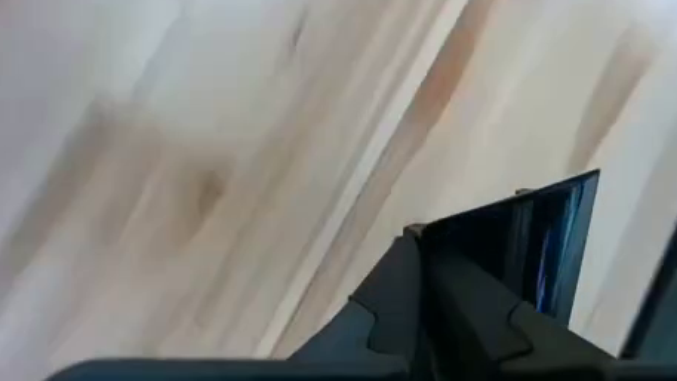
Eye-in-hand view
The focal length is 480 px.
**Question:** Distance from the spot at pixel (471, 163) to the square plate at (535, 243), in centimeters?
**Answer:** It's about 8.6 cm.

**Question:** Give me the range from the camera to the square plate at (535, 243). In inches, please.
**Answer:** The square plate at (535, 243) sits about 4.6 in away.

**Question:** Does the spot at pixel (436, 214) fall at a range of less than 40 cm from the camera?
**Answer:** yes

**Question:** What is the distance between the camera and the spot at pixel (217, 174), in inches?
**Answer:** Estimated at 5.9 in.

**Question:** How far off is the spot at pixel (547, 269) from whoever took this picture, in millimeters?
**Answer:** 122 mm or so.

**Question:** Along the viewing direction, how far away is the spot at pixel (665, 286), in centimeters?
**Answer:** It's 29.4 cm away.

